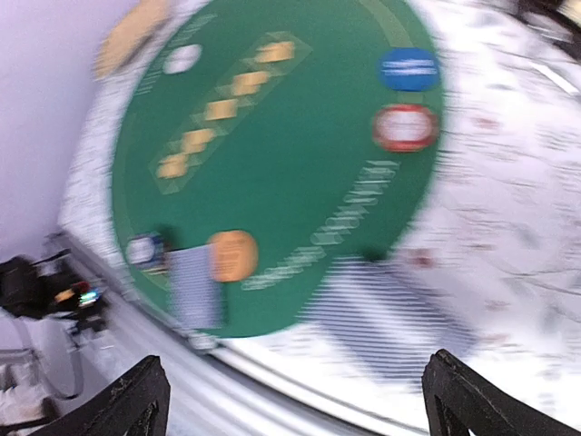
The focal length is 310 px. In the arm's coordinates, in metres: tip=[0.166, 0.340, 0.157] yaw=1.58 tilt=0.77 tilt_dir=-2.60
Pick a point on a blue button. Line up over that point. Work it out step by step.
Blue button: at (408, 70)
Spot straight below the gripper: (375, 321)
Error right in the image ~ 0.046 m
Error up in the image ~ 0.206 m
Image right, in the arm's axes = (cos(yaw), sin(yaw)) = (cos(1.58), sin(1.58)) = (-0.009, 1.000)
Image up, in the arm's axes = (-sin(yaw), cos(yaw)) = (-1.000, -0.009)
Move = error right * image right + error up * image up = 0.046 * (-0.009, 1.000) + 0.206 * (-1.000, -0.009) = (-0.206, 0.044) m
Target = tip + move = (0.166, 0.340) + (-0.206, 0.044) = (-0.040, 0.384) m
Distance to move = sqrt((-0.206)**2 + 0.044**2) = 0.211 m
Already lined up (within 0.02 m)? 0.211 >= 0.02, so no
